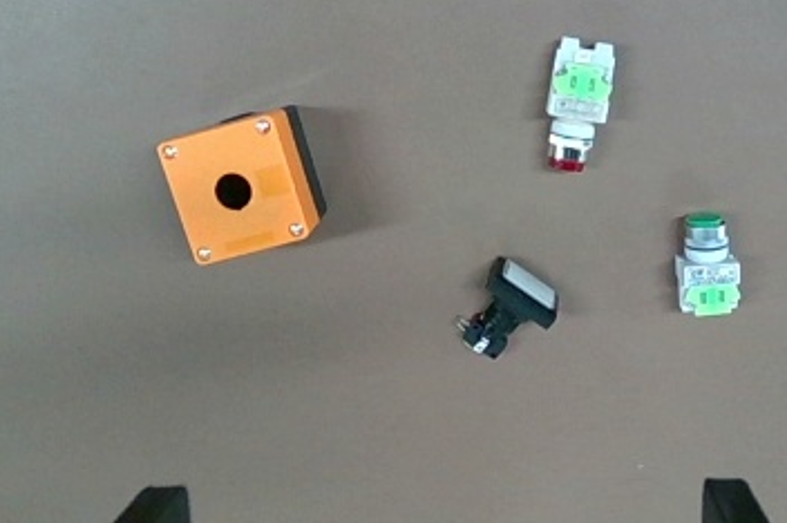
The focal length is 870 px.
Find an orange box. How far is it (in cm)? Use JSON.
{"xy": [240, 175], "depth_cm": 51.4}
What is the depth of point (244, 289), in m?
0.585
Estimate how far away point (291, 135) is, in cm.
52.5
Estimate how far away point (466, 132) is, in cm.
56.8
